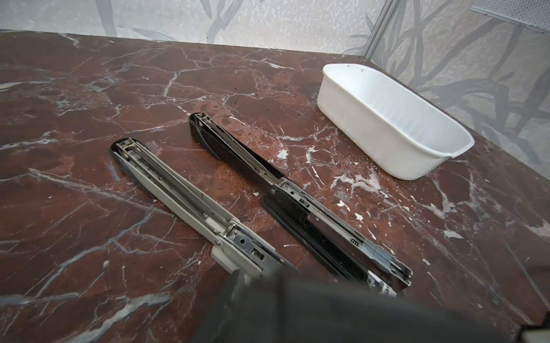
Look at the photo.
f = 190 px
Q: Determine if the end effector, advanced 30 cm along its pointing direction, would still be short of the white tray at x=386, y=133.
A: No.
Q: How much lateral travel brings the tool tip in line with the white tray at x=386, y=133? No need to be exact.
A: 16 cm right.
